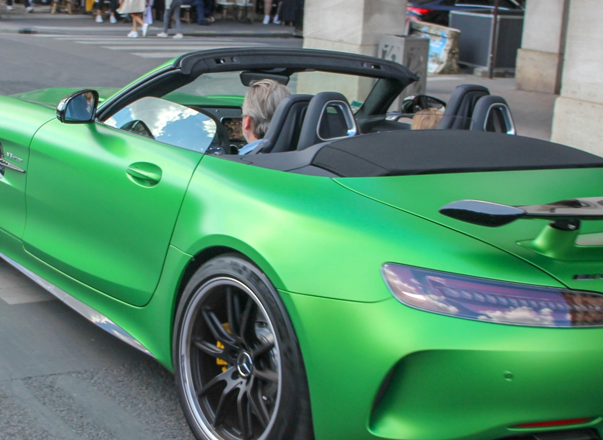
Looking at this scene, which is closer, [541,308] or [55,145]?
[541,308]

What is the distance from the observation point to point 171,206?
3.75m

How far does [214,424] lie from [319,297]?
2.58 ft

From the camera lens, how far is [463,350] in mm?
2765

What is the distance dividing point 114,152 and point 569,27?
699 centimetres

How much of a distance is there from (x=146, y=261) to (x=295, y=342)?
98cm

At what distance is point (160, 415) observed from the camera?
3.89 meters

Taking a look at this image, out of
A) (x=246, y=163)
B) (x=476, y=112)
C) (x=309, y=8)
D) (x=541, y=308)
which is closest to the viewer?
(x=541, y=308)

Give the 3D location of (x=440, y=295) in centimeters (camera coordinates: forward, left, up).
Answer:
(284, -39, -21)

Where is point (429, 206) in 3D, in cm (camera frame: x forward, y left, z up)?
(323, -40, 4)

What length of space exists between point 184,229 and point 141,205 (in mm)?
355

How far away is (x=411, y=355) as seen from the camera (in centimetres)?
280

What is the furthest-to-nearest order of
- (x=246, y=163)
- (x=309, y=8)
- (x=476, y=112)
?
(x=309, y=8), (x=476, y=112), (x=246, y=163)

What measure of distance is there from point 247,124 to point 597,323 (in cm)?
196

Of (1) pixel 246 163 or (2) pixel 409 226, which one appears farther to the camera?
(1) pixel 246 163

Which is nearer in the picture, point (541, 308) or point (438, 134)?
point (541, 308)

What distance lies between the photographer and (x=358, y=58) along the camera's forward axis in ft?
15.9

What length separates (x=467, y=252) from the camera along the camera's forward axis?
2.95 m

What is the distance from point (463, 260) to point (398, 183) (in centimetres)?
55

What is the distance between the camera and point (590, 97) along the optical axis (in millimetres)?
10182

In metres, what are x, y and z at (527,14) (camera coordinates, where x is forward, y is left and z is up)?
(17.37, -3.83, 3.48)

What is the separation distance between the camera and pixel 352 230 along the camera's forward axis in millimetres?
3088

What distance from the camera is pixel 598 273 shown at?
2962mm
